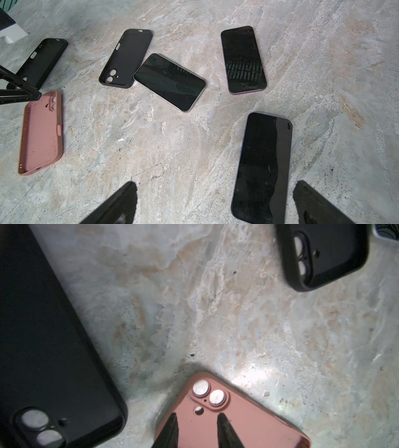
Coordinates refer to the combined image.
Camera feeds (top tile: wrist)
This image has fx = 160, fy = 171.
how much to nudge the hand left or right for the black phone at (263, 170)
Right 7.4 cm.
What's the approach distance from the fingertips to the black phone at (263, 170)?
10.1 cm.
